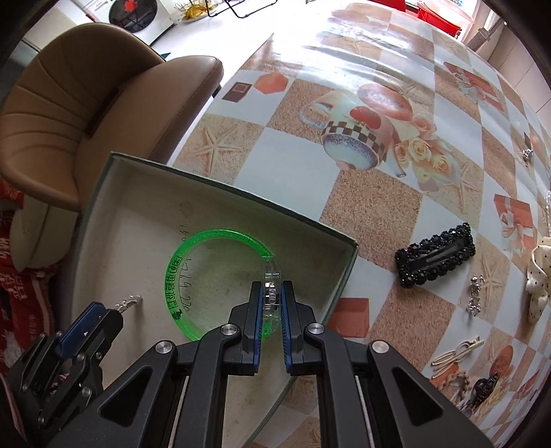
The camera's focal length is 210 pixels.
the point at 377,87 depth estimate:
13.9 cm
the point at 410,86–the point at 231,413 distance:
33.4 cm
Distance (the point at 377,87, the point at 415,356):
22.6 cm
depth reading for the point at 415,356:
11.2 cm
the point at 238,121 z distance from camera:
15.8 cm
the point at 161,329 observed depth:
14.3 cm
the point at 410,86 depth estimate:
13.3 cm
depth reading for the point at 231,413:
12.5 cm
